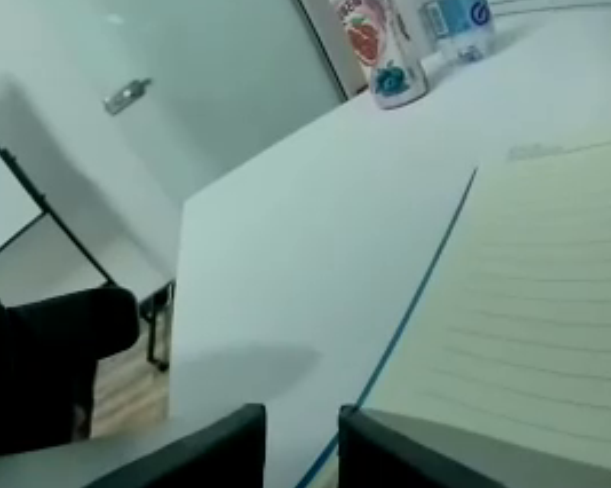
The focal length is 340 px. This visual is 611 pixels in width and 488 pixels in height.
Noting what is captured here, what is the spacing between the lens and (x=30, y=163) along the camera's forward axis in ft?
4.445

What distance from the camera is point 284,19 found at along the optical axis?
4.095ft

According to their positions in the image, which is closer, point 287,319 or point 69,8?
point 287,319

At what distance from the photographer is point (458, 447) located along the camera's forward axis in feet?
0.346

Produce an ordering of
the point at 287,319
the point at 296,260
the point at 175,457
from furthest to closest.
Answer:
the point at 296,260 → the point at 287,319 → the point at 175,457

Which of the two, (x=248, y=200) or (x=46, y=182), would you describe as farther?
(x=46, y=182)

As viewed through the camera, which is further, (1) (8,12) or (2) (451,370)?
(1) (8,12)

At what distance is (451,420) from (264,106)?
143.4 cm

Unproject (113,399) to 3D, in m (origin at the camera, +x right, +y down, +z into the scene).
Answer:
(-0.883, 0.727, 1.410)

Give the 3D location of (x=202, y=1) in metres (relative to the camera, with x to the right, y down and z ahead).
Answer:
(-0.397, -0.936, 1.136)

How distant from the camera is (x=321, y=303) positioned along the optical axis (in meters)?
0.172

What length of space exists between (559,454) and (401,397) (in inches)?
2.10

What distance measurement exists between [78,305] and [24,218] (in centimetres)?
155.3

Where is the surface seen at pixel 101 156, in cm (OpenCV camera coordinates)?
(-95.4, -40.3, 145.2)

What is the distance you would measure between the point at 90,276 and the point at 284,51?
4.351 ft

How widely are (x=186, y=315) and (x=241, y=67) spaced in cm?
131.2

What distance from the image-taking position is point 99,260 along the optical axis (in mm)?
1637

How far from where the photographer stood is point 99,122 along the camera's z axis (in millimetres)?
1387

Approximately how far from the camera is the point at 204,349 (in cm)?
18.8

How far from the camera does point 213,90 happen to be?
4.227 ft

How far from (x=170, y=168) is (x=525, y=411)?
148.2 centimetres

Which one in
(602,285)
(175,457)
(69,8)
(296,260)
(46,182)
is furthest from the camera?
(46,182)

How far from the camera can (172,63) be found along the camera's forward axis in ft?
3.947
